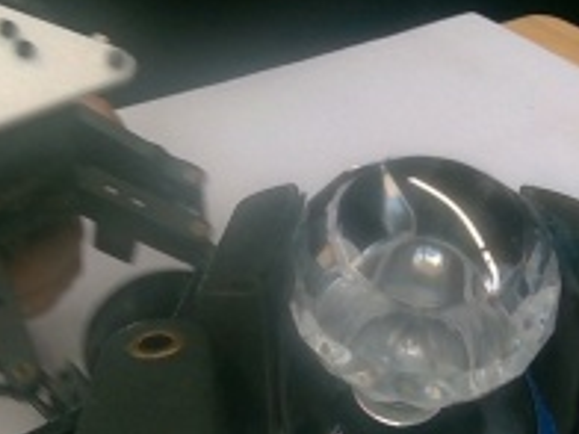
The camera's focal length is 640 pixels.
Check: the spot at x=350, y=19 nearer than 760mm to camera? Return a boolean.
false
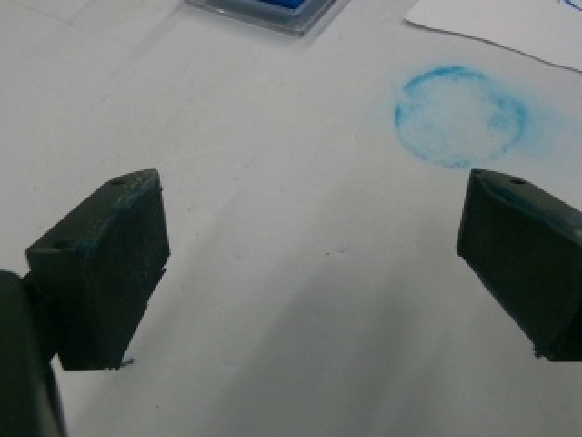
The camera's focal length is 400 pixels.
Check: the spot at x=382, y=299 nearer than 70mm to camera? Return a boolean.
false
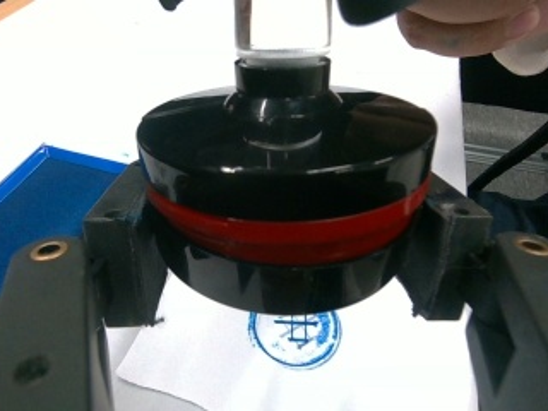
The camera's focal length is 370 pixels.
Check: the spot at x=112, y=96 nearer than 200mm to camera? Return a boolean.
false
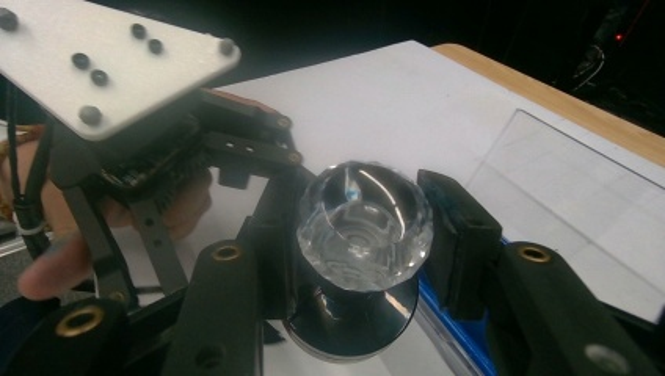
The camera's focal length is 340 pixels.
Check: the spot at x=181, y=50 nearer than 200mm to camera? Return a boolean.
true
